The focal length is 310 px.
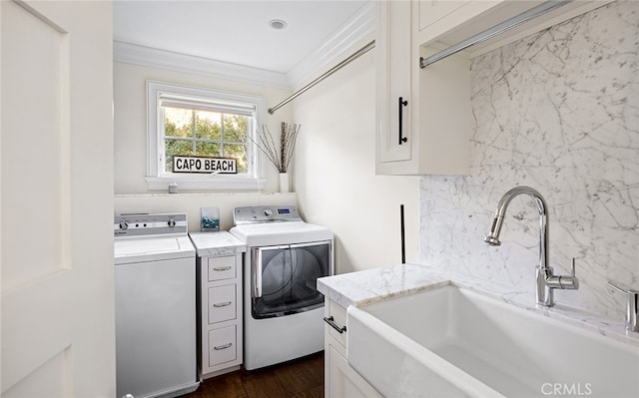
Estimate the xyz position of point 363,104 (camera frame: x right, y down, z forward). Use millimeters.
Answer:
(298, -636, 2066)

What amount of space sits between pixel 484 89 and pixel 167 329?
213 cm

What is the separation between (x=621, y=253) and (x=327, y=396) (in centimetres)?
117

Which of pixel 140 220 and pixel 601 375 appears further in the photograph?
pixel 140 220

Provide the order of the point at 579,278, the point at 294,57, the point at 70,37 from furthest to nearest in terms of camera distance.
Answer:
the point at 294,57 > the point at 579,278 > the point at 70,37

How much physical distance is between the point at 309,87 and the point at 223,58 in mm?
915

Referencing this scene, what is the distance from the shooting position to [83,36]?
0.56 metres

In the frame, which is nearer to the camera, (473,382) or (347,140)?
(473,382)

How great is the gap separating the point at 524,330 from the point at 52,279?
50.6 inches

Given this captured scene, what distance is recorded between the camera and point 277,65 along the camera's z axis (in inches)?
113

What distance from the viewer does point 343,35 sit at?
2.20 m

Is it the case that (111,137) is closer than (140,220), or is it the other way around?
(111,137)

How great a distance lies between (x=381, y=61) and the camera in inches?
55.1

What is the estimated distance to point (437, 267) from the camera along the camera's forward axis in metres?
1.53

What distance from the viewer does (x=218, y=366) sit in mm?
2049

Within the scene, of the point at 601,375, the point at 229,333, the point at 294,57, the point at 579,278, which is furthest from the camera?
the point at 294,57

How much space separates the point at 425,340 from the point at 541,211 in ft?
2.07

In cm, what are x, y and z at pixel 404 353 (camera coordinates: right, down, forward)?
(22, 41, 81)

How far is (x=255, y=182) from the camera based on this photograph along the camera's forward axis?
119 inches

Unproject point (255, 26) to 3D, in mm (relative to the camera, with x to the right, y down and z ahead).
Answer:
(-454, -1217, 2170)

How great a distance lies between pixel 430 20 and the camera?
1.17 meters

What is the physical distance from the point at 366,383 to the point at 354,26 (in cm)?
207

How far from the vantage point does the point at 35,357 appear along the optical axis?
44 cm
